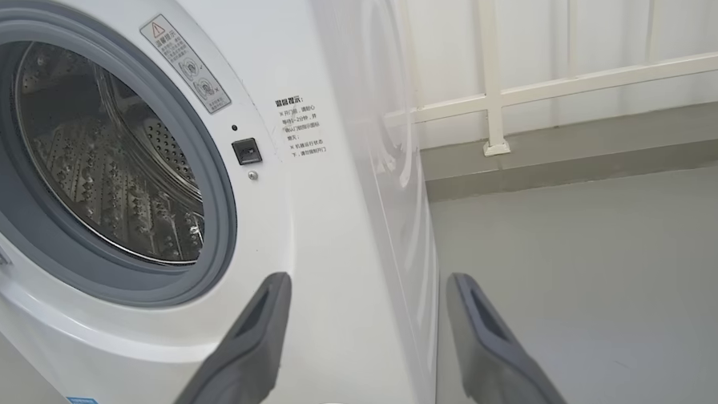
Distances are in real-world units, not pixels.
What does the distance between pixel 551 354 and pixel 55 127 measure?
78.9 cm

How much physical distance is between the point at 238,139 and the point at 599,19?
98.9cm

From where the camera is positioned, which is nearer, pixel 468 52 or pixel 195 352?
pixel 195 352

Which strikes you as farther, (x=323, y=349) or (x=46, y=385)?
(x=46, y=385)

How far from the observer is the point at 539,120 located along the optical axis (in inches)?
45.18

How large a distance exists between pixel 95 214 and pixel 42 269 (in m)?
0.11

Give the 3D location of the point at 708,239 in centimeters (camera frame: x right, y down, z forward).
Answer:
(65.4, 6.9, 71.9)

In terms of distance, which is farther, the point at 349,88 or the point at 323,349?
the point at 323,349

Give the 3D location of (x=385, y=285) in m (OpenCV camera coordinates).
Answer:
(0.025, 0.076, 0.356)

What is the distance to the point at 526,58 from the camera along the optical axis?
1.01 meters

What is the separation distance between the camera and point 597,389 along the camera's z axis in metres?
0.52

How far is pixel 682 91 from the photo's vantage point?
1.04m

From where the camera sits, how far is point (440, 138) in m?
1.17

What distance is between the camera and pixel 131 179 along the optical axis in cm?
67.0

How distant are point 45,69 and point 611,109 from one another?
126.5 centimetres

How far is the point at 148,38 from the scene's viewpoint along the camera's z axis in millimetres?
301

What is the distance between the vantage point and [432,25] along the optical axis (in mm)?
1009

